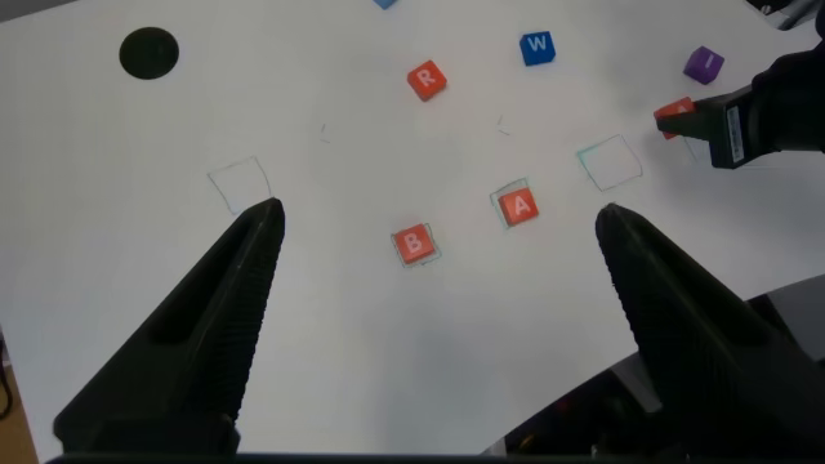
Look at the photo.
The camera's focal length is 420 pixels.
2 cm of clearance, enough for the purple block located at column 703, row 68?
nope
How far does the camera sit from the purple block located at column 703, row 68, in cm? Use a full sentence.
Looking through the camera, the purple block located at column 703, row 68 is about 45.3 cm away.
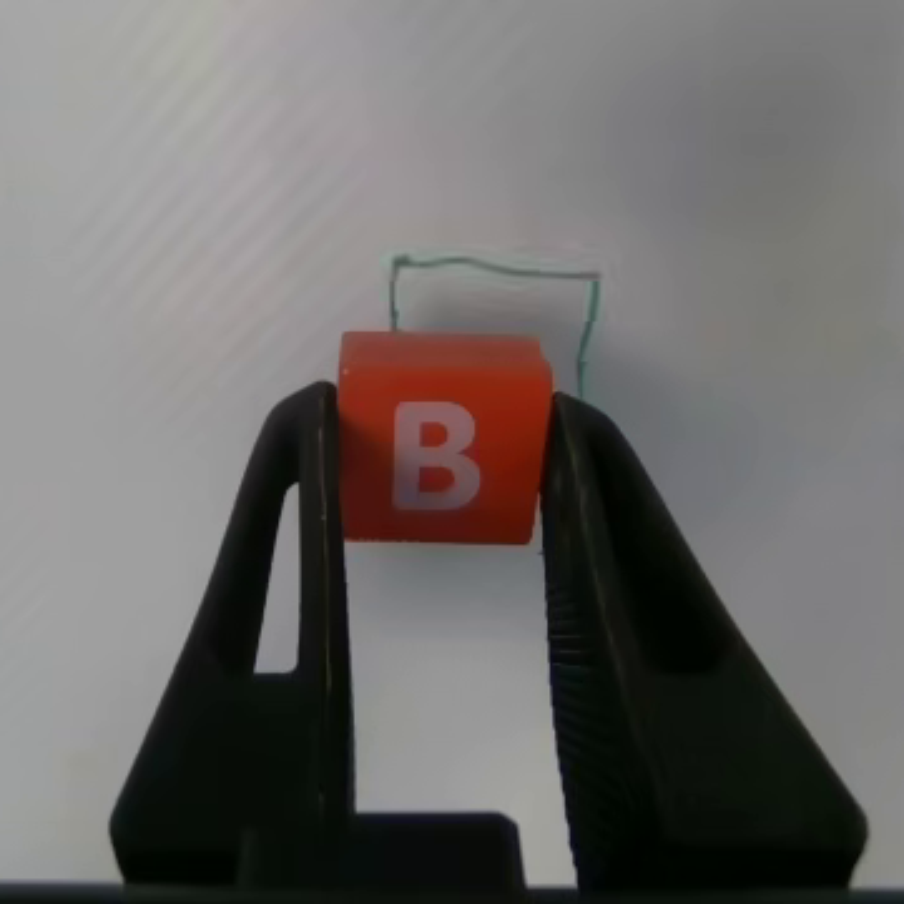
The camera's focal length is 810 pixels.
1.2 cm of clearance, enough for the block located at column 443, row 390?
nope
How far does the camera sit from the block located at column 443, row 390, in cm? Use a full sentence.
Looking through the camera, the block located at column 443, row 390 is about 11.4 cm away.
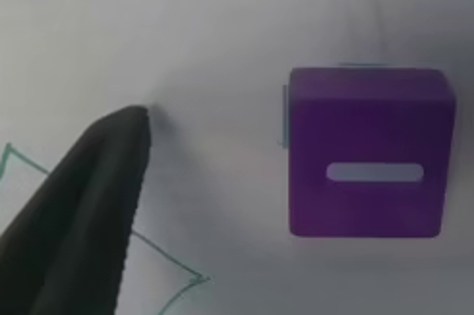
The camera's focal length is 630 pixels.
How far does the camera sit from the purple block located at column 372, row 114, in cm? Use a full sentence.
Looking through the camera, the purple block located at column 372, row 114 is about 11.1 cm away.
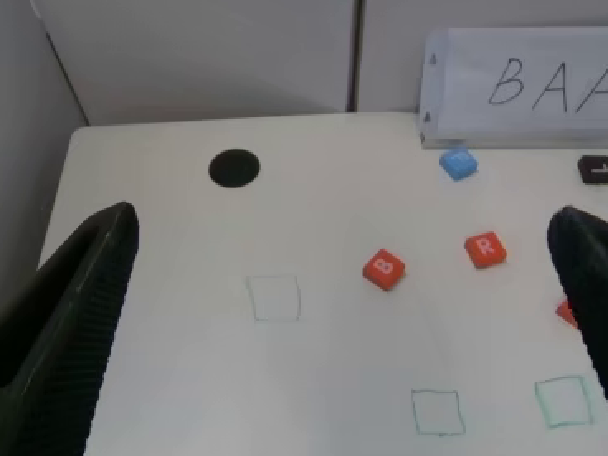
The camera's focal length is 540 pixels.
How far does the camera sit from the green drawn square located at column 569, row 384, in cm? Use a full sentence.
Looking through the camera, the green drawn square located at column 569, row 384 is about 46.8 cm away.
